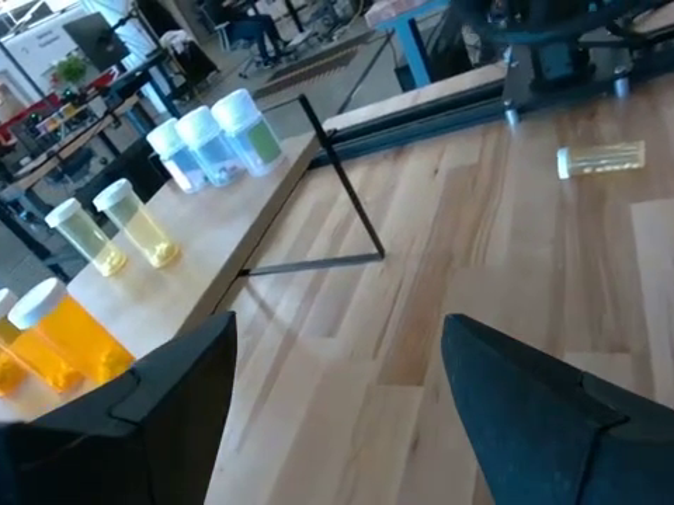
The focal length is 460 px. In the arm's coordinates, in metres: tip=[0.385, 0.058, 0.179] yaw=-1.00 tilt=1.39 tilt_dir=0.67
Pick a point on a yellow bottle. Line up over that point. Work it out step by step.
Yellow bottle: at (31, 351)
Where the gripper would land: below the image
Error right in the image ≈ -0.191 m
Error up in the image ≈ 0.099 m
Image right, in the arm's axes = (cos(yaw), sin(yaw)) = (cos(-1.00), sin(-1.00)) = (0.540, -0.841)
Image up, in the arm's axes = (-sin(yaw), cos(yaw)) = (0.841, 0.540)
Move = error right · image right + error up · image up = -0.191 · (0.540, -0.841) + 0.099 · (0.841, 0.540) = (-0.020, 0.214) m
New position = tip + move = (0.385, 0.058) + (-0.020, 0.214) = (0.365, 0.272) m
Length of the move = √((-0.020)² + 0.214²) = 0.215 m
Already lined up (within 0.02 m)? 0.215 ≥ 0.02, so no
